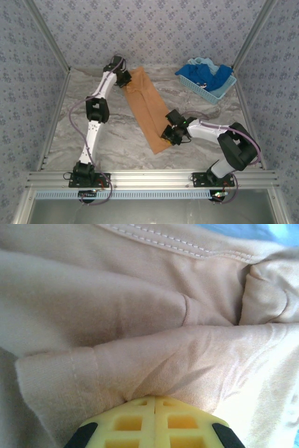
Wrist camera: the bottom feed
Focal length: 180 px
Question: How far off is the point at (276, 293) from whoever took this picture?
Answer: About 10.7 cm

Question: What's the distance between the point at (274, 319) and the tan cloth @ (140, 317)?
Answer: About 8.5 cm

Question: Between the point at (222, 294) and the point at (276, 293), what's the distance?
Answer: About 3.3 cm

